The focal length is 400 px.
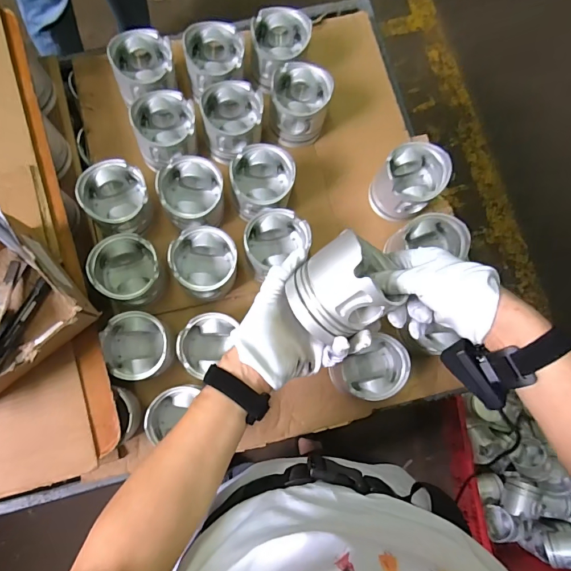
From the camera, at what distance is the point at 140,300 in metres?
0.562

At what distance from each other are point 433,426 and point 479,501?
9.26 inches

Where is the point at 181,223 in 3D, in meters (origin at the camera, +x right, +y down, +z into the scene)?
(-0.157, -0.092, 0.601)

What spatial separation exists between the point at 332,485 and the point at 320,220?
0.427 m

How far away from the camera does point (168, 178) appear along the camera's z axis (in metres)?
0.606

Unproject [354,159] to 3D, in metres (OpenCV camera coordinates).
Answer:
(0.115, -0.212, 0.713)

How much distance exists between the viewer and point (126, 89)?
0.624 meters

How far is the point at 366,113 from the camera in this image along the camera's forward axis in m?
0.738

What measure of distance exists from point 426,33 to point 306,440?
5.164ft

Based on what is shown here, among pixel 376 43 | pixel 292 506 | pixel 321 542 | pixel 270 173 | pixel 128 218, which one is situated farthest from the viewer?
pixel 376 43

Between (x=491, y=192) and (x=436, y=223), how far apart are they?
3.486 ft

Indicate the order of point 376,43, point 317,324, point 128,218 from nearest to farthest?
point 317,324, point 128,218, point 376,43

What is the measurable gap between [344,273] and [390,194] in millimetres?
286

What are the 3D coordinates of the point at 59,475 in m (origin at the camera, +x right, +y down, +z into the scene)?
(-0.275, 0.231, 0.453)

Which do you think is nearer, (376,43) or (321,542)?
(321,542)

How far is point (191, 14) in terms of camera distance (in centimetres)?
165.2

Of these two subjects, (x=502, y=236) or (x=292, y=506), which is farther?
(x=502, y=236)

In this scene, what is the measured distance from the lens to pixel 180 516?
0.314m

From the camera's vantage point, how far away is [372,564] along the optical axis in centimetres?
22.8

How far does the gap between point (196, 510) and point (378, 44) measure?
0.800 m

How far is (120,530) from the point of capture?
0.947 feet

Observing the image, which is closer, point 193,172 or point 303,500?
point 303,500

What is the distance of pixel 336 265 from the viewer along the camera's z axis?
38.9cm
